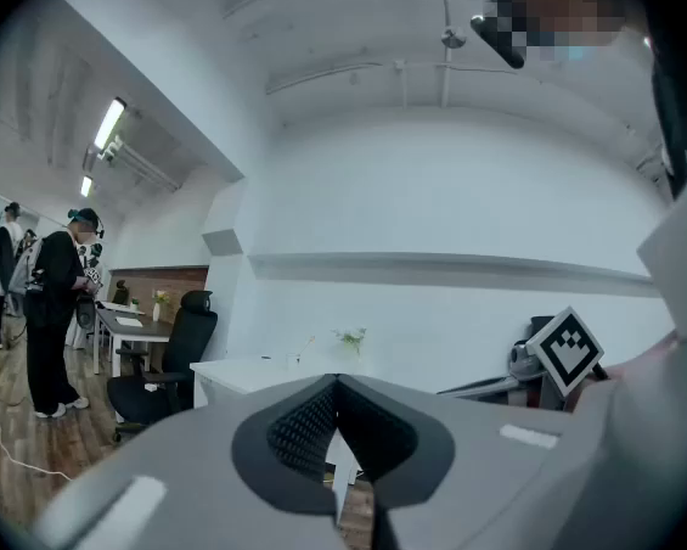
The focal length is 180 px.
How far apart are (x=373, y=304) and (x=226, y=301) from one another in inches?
41.27

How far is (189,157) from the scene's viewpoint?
79.32 inches

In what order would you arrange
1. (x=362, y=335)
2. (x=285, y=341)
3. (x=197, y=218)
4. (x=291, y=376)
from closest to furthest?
(x=291, y=376), (x=362, y=335), (x=285, y=341), (x=197, y=218)

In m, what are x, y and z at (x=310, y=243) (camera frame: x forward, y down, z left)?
(1.181, -0.205, 0.214)

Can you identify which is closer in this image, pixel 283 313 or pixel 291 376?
pixel 291 376

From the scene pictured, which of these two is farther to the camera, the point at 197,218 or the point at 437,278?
the point at 197,218

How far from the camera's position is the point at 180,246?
169.6 cm

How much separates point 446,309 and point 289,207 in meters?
1.294

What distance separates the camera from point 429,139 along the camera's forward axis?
1239 mm

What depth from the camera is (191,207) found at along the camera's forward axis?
1865 millimetres

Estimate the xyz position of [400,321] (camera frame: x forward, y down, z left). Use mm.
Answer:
(1062, 280, -346)

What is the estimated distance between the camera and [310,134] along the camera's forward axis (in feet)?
5.198

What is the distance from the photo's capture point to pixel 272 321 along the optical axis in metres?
1.265

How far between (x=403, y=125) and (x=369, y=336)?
175.4 cm

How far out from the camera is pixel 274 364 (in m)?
0.994

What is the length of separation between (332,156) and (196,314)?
1626mm

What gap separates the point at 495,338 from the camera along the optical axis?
88.9 centimetres

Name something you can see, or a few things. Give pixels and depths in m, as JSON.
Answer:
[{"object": "cup", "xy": [293, 358], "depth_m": 0.891}]
